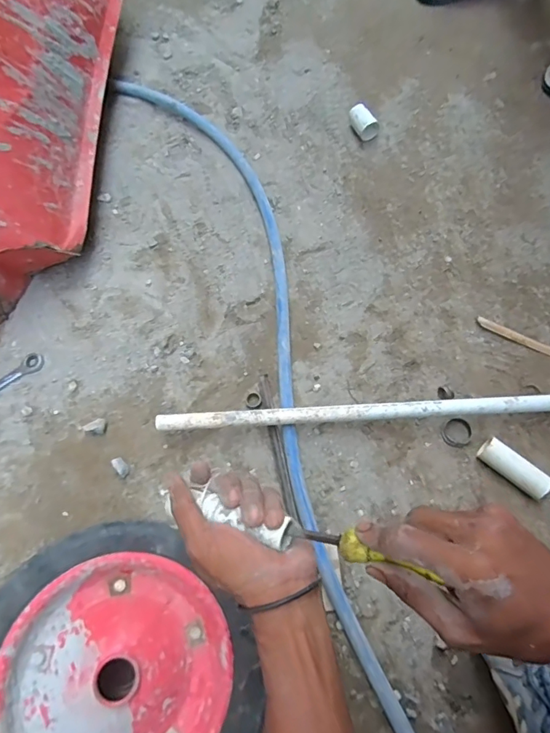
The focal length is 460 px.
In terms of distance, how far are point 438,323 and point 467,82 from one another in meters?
0.472

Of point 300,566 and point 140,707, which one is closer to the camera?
point 300,566

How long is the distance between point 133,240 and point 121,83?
30.4 centimetres

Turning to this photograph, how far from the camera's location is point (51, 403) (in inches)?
25.26

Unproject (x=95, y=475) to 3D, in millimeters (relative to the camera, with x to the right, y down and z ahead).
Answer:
(-235, 143, 605)

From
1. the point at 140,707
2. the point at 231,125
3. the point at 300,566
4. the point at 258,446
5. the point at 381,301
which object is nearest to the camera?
the point at 300,566

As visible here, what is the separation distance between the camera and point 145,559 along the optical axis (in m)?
0.504

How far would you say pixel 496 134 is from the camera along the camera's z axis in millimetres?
767

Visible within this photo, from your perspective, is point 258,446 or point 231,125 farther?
point 231,125

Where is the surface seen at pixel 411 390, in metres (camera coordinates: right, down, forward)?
(0.184, 0.033, 0.624)

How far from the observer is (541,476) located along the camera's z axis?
1.796 ft

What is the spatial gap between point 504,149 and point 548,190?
0.103m

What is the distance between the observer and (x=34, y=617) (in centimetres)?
46.4

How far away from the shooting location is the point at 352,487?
0.580 metres

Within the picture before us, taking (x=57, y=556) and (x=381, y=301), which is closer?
(x=57, y=556)

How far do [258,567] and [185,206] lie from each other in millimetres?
595

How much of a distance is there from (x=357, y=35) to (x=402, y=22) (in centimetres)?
8.8

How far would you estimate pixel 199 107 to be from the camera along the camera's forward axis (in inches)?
31.83

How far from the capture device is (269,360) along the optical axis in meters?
0.653

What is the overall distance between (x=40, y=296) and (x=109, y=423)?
0.776ft

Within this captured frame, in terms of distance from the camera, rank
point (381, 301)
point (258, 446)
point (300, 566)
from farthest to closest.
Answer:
point (381, 301) > point (258, 446) > point (300, 566)

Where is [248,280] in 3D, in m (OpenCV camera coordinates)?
(-0.040, -0.130, 0.698)

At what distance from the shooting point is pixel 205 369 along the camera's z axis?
0.646 metres
